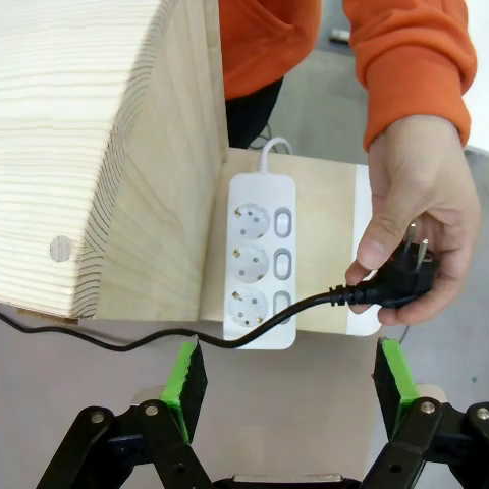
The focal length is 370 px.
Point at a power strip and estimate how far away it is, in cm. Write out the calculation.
Location: (262, 208)
Edge pixels: (226, 254), (295, 256)
Apparent size = sqrt((295 - 226)^2 + (256 - 254)^2) = 69 px
True size: about 6.7 cm
Distance from the camera = focal length * true size / apparent size = 370 * 6.7 / 69 = 35.9 cm
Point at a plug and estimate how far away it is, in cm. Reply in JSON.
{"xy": [406, 275], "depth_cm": 21.5}
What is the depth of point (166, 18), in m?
0.124
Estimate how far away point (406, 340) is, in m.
1.356
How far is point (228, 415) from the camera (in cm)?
40.5
